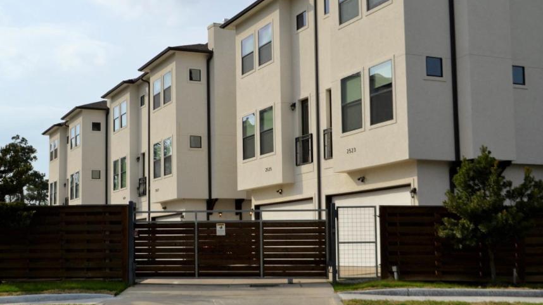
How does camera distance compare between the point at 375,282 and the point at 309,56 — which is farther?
the point at 309,56

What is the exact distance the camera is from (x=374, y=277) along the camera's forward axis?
17.6m

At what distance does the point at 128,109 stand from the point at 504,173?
23.3 m

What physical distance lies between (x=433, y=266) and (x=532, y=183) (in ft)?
9.29

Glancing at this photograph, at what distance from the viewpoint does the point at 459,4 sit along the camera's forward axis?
64.5 ft

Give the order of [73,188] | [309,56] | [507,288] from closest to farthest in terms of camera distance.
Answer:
[507,288], [309,56], [73,188]

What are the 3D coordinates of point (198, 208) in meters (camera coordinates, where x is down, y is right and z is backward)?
(2.37, -3.11, -32.34)

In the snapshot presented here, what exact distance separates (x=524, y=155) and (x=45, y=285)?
12418mm

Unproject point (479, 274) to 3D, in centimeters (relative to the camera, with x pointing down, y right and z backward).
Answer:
(276, 469, -1719)

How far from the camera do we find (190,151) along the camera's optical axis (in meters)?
31.8

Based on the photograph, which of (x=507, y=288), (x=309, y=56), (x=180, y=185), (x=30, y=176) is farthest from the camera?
(x=180, y=185)

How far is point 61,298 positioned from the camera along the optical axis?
51.5 ft

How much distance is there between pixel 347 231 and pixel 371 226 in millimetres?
667

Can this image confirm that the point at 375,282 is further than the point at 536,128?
No

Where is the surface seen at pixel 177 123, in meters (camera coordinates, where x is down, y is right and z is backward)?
(-1.20, -3.91, -31.87)

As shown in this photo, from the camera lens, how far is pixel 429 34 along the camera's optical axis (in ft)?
63.9

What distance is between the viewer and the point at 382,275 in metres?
17.2

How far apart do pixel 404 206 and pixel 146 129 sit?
850 inches

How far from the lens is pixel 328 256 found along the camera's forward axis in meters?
18.2

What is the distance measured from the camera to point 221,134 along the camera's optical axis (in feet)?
103

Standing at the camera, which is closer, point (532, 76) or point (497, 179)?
point (497, 179)

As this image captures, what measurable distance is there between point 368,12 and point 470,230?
23.6 ft

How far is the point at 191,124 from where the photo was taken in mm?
31951
